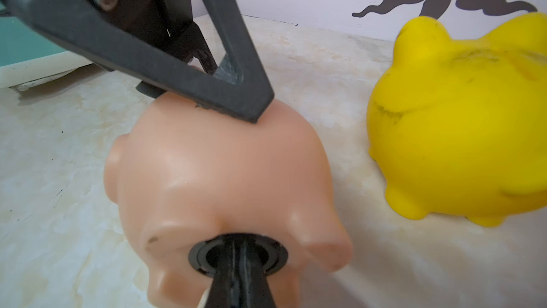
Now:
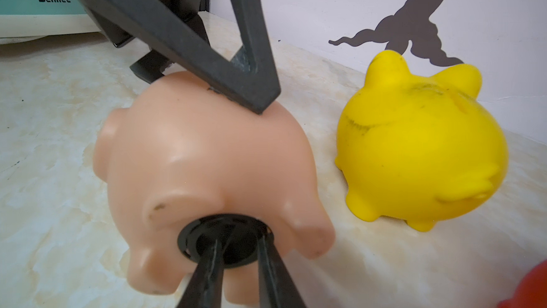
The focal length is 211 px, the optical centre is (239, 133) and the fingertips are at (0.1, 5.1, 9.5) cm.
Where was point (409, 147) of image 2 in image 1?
[457, 133]
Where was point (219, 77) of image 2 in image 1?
[202, 94]
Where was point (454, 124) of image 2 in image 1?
[518, 97]
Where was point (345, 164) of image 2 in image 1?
[380, 156]
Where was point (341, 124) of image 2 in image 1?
[370, 111]
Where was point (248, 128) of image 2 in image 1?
[242, 141]
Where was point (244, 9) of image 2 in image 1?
[219, 16]
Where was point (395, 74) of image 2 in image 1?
[430, 45]
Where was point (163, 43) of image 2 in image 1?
[137, 72]
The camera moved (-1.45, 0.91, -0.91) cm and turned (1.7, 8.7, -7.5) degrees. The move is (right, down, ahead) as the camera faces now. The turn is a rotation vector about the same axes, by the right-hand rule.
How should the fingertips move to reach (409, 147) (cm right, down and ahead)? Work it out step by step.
In image 1: (457, 133)
Lens distortion: small
With the camera's turn undone = (457, 133) rotated by (-1.7, -8.7, 7.5) degrees = (398, 162)
Disparity in y = 162 − 147 = 15 px
Pixels from centre = 162 − 133 = 29 px
Depth = (focal length × move down − pixels from centre × move ahead) / disparity = (211 × 0.91 − 29 × (-0.91)) / 15 = (192.01 − (-26.39)) / 15 = 218.4 / 15 = 14.6 cm
Right of the camera = (x − centre x) × depth / focal length = (409 − 239) × 14.6 / 211 = 11.8 cm
Down from the camera = (y − centre y) × depth / focal length = (147 − 133) × 14.6 / 211 = 1.0 cm
From the fingertips = (right, down, depth) − fingertips = (11.8, 1.0, 14.6) − (0.1, 5.1, 9.5) = (11.7, -4.1, 5.1) cm
Would the fingertips close on that exact spot? no
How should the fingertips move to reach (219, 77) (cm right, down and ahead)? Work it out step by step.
In image 1: (202, 94)
Lens distortion: small
With the camera's turn undone = (202, 94) rotated by (-1.7, -8.7, 7.5) degrees = (173, 92)
Disparity in x = 173 − 219 = -46 px
Pixels from centre = 173 − 239 = -66 px
Depth = (focal length × move right − pixels from centre × move ahead) / disparity = (211 × (-1.45) − (-66) × (-0.91)) / (-46) = (-305.95 − 60.06) / (-46) = -366.01 / (-46) = 8.0 cm
Right of the camera ≈ -0.8 cm
Down from the camera ≈ -1.9 cm
From the fingertips = (right, down, depth) − fingertips = (-0.8, -1.9, 8.0) − (0.1, 5.1, 9.5) = (-0.9, -7.0, -1.5) cm
Would the fingertips close on that exact spot? no
